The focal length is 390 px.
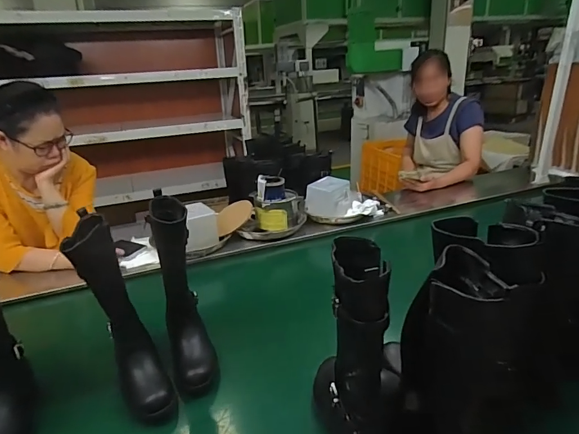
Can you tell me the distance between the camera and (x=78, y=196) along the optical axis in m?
1.236

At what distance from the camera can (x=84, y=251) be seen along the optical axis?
59.4 cm

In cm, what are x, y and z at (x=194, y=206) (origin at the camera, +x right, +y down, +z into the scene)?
(-28.6, -3.3, 118.1)

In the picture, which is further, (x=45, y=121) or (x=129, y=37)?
(x=129, y=37)

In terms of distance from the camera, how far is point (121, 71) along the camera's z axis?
2.303 m

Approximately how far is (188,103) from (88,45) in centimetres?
66.5

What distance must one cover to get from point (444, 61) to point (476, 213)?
0.633 meters

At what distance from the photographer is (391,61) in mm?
2426

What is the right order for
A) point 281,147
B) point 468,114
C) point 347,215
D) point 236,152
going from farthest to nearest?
point 236,152, point 281,147, point 468,114, point 347,215

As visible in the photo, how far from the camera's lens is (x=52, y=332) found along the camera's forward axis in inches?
44.11

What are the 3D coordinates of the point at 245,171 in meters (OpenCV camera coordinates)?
(-0.172, -0.179, 1.532)

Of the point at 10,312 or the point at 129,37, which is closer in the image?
the point at 10,312

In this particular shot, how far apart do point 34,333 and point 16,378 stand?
549mm

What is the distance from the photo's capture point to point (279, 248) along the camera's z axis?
4.478ft

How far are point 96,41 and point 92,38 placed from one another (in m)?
0.024

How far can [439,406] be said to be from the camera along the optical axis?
1.558 ft

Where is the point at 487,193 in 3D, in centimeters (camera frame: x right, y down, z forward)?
(93.4, -11.3, 189.6)

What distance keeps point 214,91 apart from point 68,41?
90.9cm

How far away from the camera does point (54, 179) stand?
116.0 cm

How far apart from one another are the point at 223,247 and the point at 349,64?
1.769 m

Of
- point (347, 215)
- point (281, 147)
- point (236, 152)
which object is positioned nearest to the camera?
point (347, 215)

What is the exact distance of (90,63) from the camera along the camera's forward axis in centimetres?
218.3

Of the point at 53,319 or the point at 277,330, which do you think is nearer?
the point at 53,319
